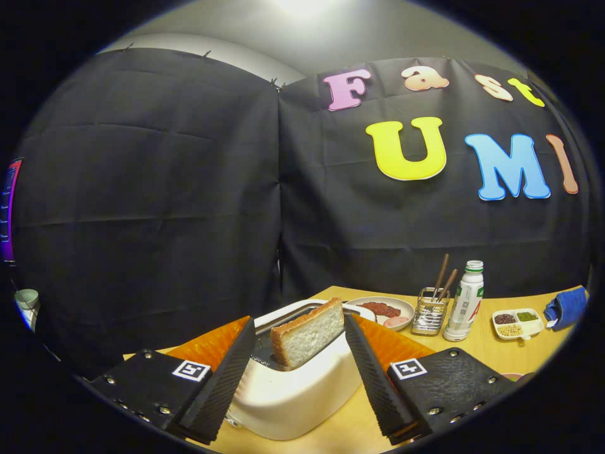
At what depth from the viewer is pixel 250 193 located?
76.8 centimetres

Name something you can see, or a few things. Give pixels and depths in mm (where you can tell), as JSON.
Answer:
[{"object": "utensil holder", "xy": [430, 312], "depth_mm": 324}, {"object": "table", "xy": [481, 353]}, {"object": "bottle", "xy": [465, 302], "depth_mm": 254}, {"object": "toaster", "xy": [298, 391]}]

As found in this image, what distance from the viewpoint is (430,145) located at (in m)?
0.557

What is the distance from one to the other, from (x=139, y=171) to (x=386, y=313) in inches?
33.37

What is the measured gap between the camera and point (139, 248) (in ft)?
1.511

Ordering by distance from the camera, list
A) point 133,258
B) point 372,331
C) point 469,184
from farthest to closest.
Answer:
point 469,184 > point 133,258 > point 372,331

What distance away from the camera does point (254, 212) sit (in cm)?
78.6

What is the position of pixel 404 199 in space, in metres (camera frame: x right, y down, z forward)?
(0.350, -0.109, 0.628)

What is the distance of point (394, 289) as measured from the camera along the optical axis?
64.3cm

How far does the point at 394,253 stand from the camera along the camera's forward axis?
64.9 centimetres

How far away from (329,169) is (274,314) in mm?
684

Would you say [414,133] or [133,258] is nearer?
[133,258]

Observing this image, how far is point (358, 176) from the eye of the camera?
28.42 inches

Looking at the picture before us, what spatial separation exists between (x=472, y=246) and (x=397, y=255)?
0.934 feet

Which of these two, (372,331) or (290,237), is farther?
(290,237)

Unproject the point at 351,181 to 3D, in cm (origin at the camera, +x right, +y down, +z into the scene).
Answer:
(18.5, -19.9, 73.8)

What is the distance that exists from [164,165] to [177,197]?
13.1cm

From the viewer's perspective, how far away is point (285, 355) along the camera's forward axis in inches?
5.34
